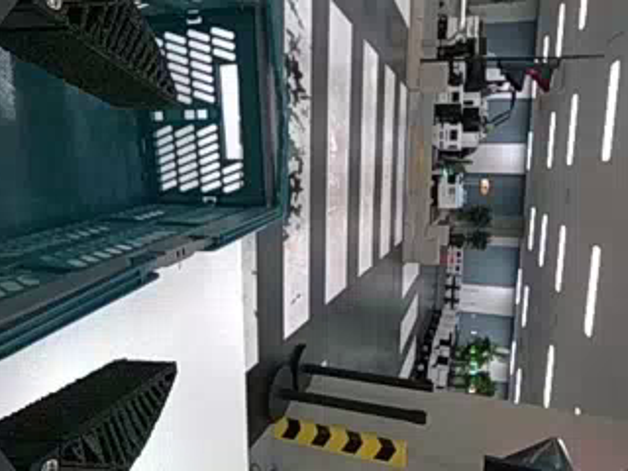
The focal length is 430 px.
The depth gap between pixel (234, 301) and the farther pixel (470, 279) is 1278 cm.
Measured from the camera, pixel (399, 428) is 254 cm away.
Looking through the camera, pixel (407, 287) is about 728 cm away.
The Euclidean distance from pixel (311, 103) to pixel (470, 279) measures 1198 cm.
